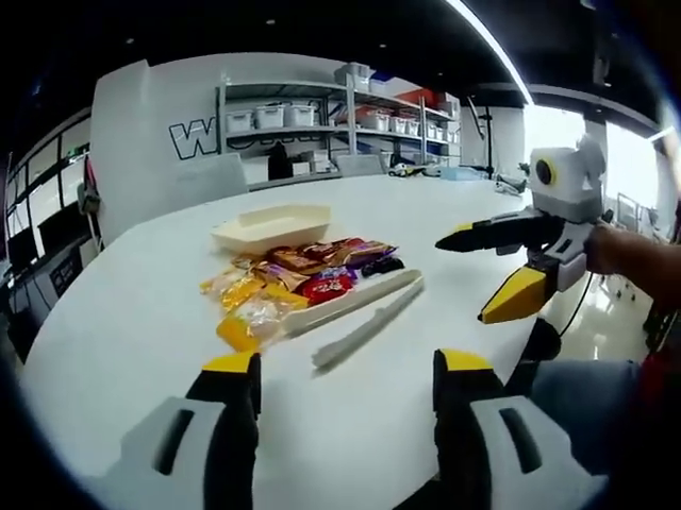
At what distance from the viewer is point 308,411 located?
105 millimetres

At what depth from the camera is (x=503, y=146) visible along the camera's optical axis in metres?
3.783

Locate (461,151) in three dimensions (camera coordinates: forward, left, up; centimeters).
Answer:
(431.2, -268.9, 241.2)

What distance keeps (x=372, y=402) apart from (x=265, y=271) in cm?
17.1

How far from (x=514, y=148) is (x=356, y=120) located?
148.31 inches

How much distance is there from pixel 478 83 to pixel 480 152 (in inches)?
65.48

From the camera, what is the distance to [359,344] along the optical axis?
0.508 ft

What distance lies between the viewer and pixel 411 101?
3500mm

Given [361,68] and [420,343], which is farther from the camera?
[361,68]

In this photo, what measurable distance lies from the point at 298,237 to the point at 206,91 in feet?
9.570

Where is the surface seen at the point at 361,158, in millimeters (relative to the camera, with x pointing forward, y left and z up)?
(1550, -119, 712)

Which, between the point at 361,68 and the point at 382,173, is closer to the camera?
the point at 382,173

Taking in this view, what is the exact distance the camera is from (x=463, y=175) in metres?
1.336

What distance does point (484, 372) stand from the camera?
2.86 inches

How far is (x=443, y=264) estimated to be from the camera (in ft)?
0.858

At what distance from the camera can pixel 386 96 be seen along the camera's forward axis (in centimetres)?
260.5

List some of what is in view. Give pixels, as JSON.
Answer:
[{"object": "white table", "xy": [128, 319]}]

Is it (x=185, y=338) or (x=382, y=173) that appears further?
(x=382, y=173)
